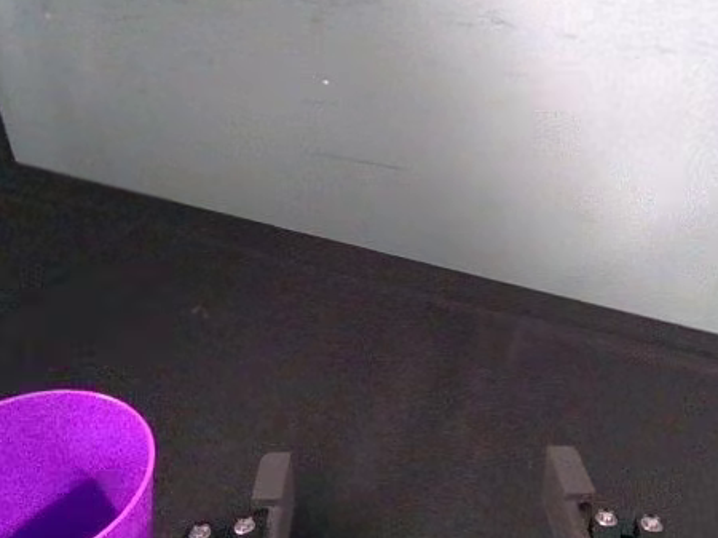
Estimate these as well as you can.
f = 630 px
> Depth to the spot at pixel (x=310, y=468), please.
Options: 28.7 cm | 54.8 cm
28.7 cm
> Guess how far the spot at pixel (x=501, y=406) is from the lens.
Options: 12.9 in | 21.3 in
12.9 in
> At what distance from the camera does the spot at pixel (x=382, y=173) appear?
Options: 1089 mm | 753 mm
753 mm
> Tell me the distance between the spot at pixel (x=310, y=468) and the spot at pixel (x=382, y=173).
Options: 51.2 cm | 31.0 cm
51.2 cm
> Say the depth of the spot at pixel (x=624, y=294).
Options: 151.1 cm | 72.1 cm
72.1 cm
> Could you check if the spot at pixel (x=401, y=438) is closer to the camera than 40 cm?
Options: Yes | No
Yes
